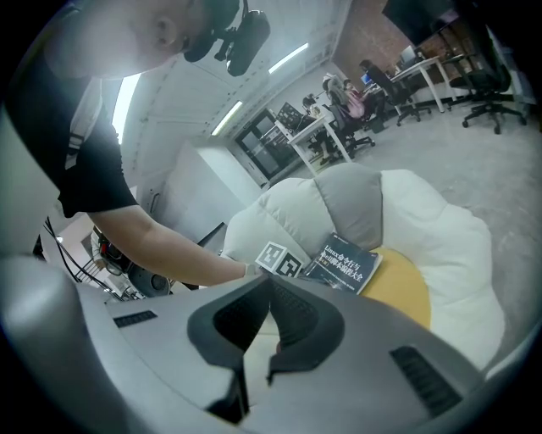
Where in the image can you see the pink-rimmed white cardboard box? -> I don't see any pink-rimmed white cardboard box in this image.
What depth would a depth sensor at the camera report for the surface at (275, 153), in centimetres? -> It's about 481 cm away.
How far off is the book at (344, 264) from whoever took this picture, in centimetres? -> 33 cm from the camera.
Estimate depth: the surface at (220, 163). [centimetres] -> Estimated at 353 cm.
